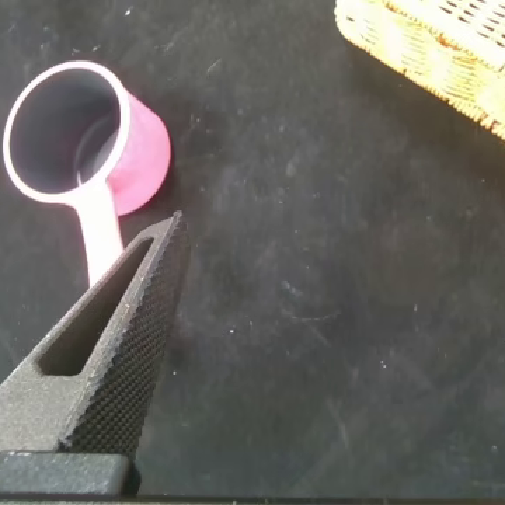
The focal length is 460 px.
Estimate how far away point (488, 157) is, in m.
0.256
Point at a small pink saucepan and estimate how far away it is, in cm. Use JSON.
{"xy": [87, 139], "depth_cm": 33.2}
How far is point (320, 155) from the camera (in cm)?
28.2
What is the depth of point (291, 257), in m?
0.276
